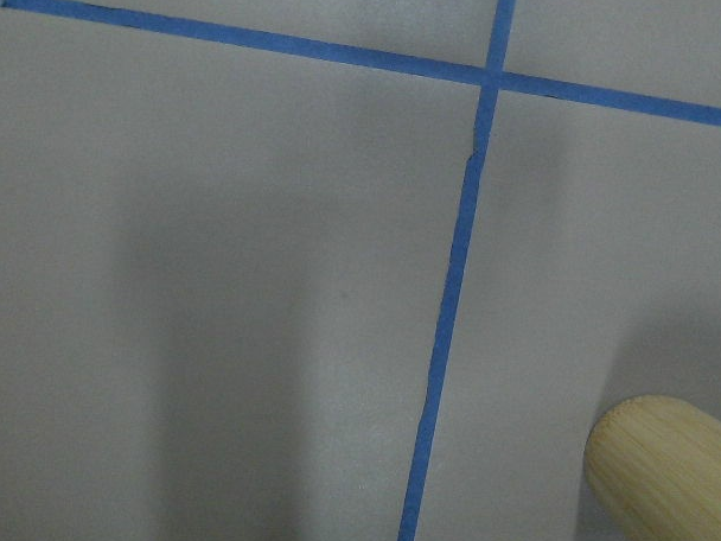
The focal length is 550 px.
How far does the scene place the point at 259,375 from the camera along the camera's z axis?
1.076ft

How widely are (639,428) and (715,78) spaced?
0.203 meters

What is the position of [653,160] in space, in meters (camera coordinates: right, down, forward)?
(0.169, -0.063, 0.316)

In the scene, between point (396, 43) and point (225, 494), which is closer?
point (396, 43)

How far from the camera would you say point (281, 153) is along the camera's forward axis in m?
0.318

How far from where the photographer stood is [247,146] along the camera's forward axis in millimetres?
318

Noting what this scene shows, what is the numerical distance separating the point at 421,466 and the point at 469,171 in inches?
7.02

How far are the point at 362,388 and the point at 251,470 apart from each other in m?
0.084

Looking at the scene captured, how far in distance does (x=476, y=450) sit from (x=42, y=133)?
0.317 meters

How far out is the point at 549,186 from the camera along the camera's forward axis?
0.318 m

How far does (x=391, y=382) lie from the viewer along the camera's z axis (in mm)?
327

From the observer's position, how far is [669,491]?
24.8cm

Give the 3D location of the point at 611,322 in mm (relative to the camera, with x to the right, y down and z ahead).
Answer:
(148, 30, 323)

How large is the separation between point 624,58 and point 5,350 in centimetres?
40.1

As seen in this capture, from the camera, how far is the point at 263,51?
31.4cm

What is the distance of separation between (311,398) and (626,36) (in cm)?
27.8

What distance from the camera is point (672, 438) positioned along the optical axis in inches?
10.82

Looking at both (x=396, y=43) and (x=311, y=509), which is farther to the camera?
(x=311, y=509)

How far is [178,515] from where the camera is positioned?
1.098 feet

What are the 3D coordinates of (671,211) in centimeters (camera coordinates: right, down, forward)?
(18.1, -3.4, 31.8)
